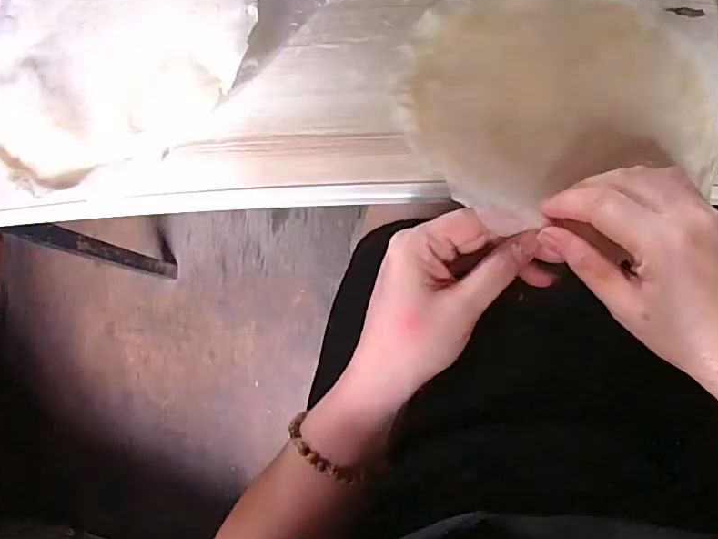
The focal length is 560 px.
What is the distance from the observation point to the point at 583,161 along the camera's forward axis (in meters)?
0.31

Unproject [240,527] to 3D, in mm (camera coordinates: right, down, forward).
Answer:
(-88, 162, 334)

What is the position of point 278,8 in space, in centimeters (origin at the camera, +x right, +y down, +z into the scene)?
(-6.7, -17.6, 35.9)

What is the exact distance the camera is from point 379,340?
287 millimetres

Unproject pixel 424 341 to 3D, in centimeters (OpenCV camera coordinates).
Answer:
(3.2, 3.6, 27.9)

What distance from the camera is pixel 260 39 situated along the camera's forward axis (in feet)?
1.18

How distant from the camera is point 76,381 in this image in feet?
3.90

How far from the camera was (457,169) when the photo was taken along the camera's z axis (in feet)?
0.97

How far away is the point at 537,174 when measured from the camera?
1.033 feet

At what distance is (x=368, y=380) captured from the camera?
11.40 inches

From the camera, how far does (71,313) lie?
1.24 meters

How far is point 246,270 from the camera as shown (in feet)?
3.78
